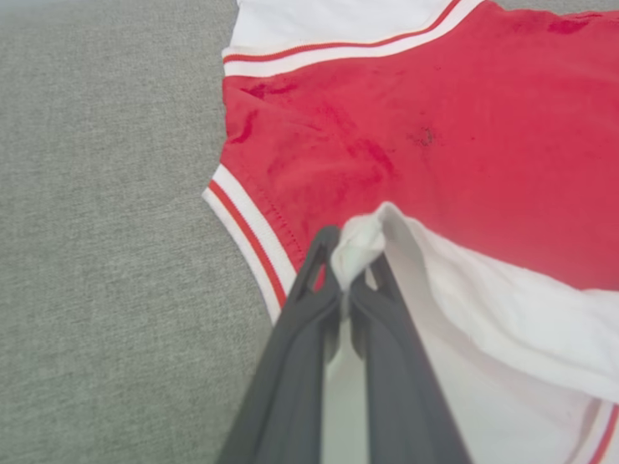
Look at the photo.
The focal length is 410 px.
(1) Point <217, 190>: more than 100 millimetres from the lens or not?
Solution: Yes
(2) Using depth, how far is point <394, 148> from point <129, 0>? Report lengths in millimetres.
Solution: About 210 millimetres.
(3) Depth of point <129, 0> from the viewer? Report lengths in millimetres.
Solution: About 273 millimetres.
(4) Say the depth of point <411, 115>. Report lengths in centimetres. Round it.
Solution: Somewhere near 20 centimetres.
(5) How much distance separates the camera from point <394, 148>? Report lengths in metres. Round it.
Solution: About 0.19 metres from the camera.
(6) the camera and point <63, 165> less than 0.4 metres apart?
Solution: Yes
